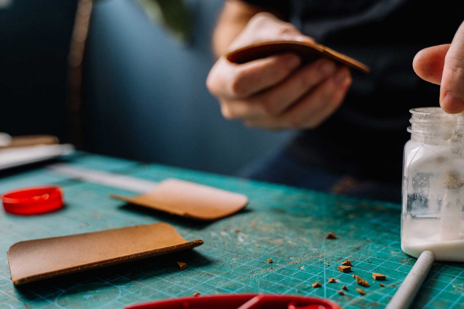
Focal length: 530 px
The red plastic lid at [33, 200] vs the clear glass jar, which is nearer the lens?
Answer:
clear glass jar
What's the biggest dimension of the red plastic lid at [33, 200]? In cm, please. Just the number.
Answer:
4.4
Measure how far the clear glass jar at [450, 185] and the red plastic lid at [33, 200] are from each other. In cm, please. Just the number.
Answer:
29.0
